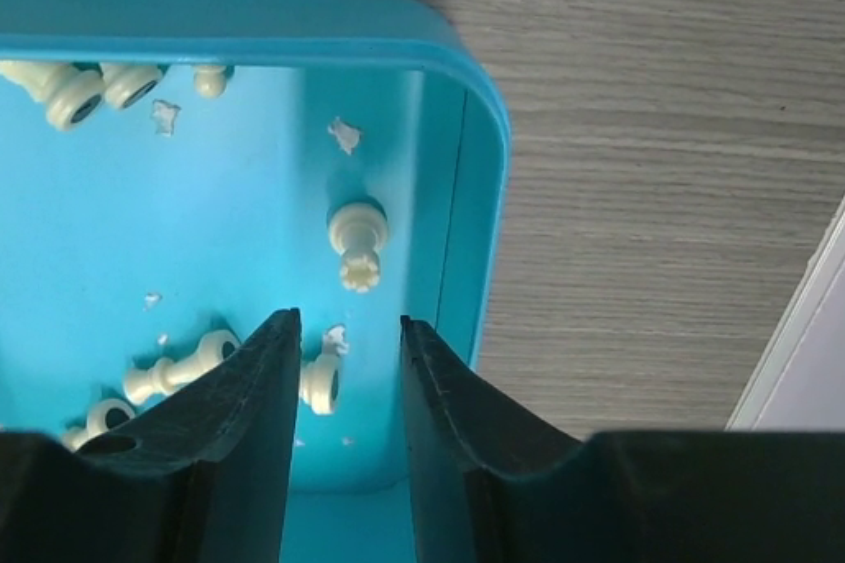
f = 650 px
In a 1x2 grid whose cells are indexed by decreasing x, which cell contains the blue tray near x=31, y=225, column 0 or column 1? Column 1.
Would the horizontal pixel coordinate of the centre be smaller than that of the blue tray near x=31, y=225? No.
